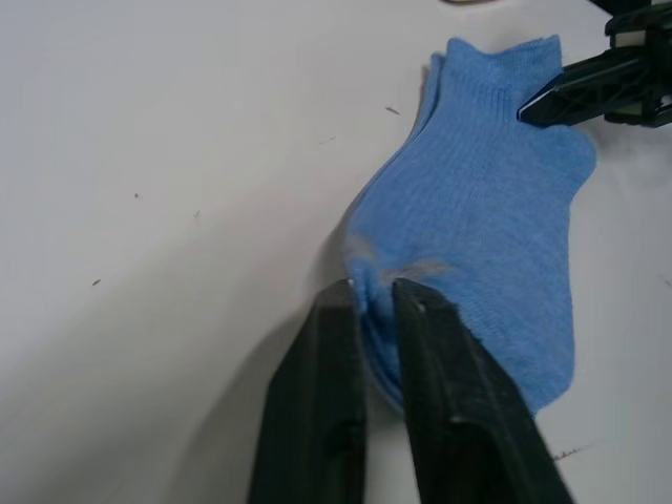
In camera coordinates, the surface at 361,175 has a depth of 0.161 metres.
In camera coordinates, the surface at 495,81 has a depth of 0.216 metres.
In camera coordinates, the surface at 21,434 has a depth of 0.080 metres.
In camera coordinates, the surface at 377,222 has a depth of 0.131 metres.
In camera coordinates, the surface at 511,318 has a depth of 0.122 metres.
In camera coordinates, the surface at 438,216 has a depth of 0.145 metres.
